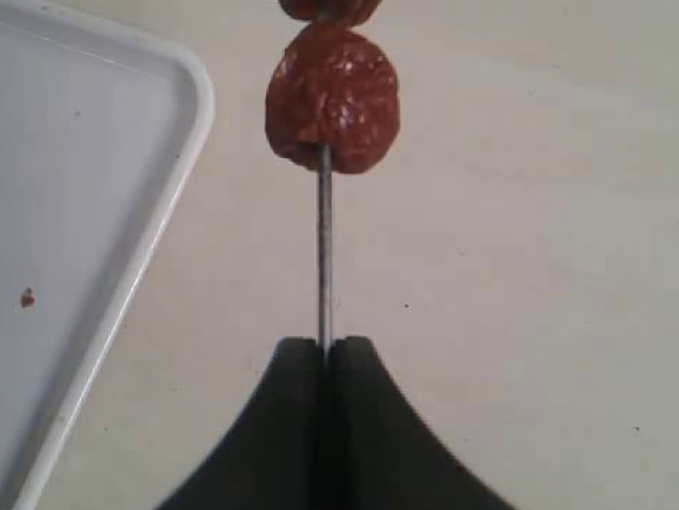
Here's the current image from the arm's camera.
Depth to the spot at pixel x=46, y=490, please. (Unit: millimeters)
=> It's about 257 millimeters away.
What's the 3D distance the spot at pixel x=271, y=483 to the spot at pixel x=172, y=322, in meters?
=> Around 0.19 meters, point to point.
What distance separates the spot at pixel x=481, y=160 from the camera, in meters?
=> 0.24 meters from the camera.
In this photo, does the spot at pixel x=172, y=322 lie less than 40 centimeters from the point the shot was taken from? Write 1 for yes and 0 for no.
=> 1
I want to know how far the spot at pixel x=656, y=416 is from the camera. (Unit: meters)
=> 0.22 meters from the camera.
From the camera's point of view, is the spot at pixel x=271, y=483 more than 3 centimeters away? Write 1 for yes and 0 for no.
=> 1
